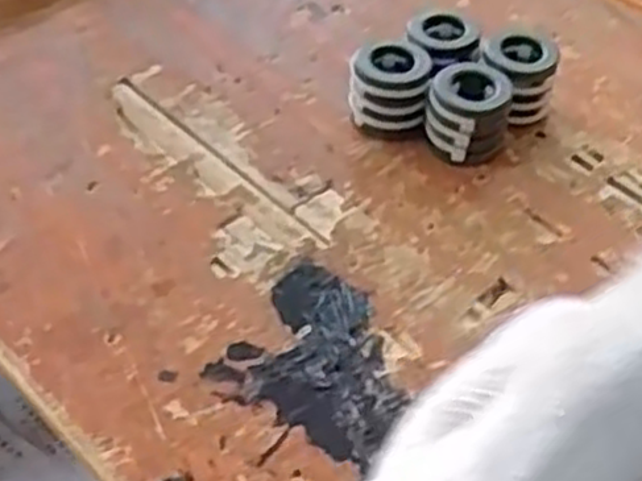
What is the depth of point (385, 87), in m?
0.558
